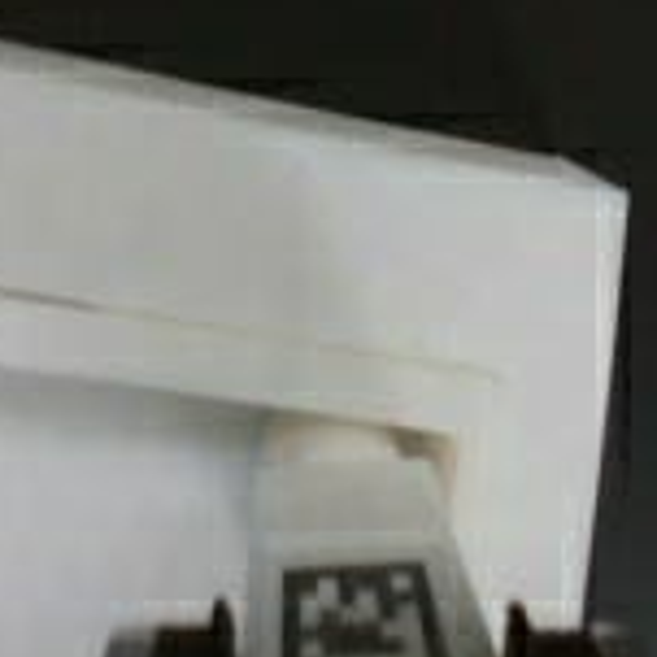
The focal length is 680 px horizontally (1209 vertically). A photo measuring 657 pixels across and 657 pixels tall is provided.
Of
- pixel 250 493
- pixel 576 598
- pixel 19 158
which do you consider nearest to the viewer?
pixel 19 158

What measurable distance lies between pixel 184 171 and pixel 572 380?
0.233 ft

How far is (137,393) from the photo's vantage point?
0.144 m

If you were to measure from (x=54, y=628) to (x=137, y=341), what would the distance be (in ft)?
0.183

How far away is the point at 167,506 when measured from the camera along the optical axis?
0.485 feet

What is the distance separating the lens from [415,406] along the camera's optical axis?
0.122 m

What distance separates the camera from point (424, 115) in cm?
14.3

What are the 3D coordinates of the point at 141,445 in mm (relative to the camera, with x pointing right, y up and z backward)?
(-40, -14, -145)

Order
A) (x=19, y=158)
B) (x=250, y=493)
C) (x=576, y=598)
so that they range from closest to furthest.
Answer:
(x=19, y=158) → (x=576, y=598) → (x=250, y=493)

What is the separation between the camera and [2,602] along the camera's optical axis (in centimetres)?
14.7

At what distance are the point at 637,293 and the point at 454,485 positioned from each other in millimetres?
58

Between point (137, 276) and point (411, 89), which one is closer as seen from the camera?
point (137, 276)

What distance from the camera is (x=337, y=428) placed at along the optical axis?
12.5cm

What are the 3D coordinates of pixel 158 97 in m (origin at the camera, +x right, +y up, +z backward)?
(-0.028, 0.021, -0.112)

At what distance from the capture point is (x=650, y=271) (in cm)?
15.3

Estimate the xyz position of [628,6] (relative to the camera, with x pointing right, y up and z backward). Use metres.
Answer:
(0.063, 0.038, -0.145)

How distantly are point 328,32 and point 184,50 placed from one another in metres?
0.029

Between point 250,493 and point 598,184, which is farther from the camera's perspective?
point 250,493

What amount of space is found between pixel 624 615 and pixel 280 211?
106mm

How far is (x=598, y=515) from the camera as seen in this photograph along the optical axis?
16.0 cm

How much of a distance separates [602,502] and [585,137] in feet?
0.158

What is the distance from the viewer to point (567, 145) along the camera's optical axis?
0.147 meters
